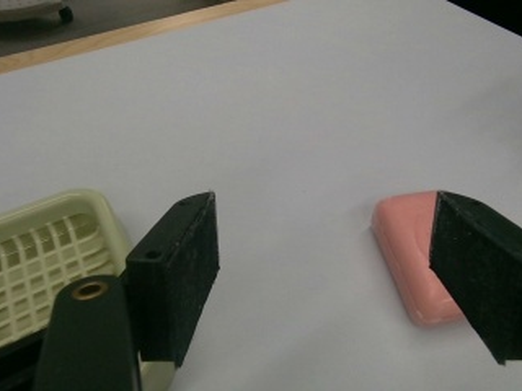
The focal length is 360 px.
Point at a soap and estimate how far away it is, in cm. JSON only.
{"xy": [406, 245], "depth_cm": 20.0}
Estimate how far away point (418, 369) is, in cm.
18.5
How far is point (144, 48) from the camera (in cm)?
36.2
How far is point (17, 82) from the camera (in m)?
0.32
